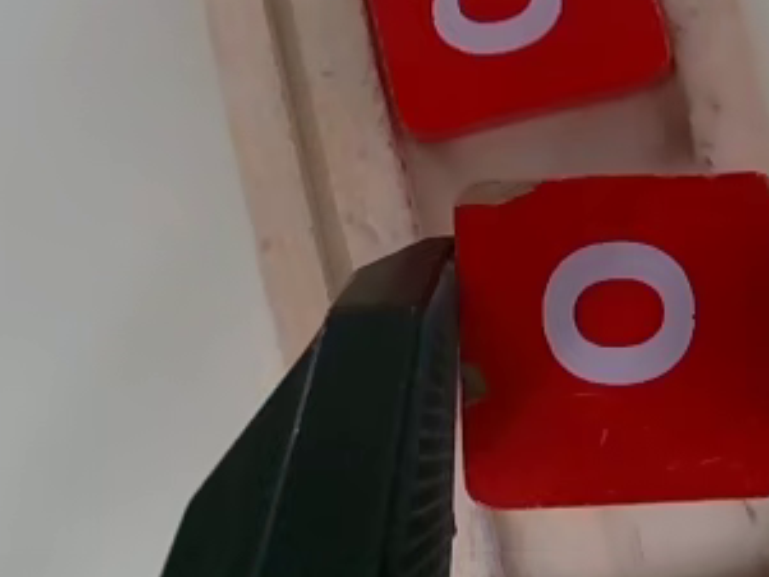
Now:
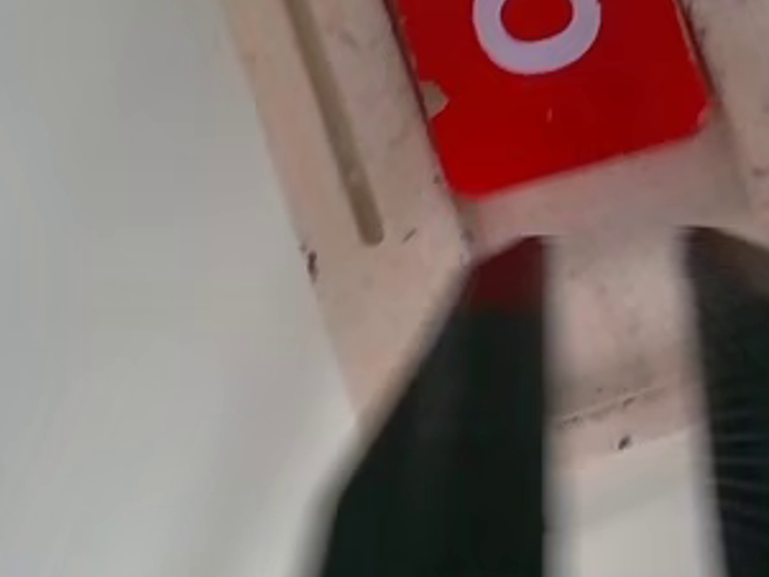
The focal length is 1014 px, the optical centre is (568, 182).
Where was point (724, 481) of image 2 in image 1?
on the gripper
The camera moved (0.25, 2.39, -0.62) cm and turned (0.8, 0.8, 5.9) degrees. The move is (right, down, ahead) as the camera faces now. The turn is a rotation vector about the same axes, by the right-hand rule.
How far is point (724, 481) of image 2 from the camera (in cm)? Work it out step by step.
Match in image 1: it moves with the camera, so can't triangulate
Depth by eye ≈ 7.4 cm
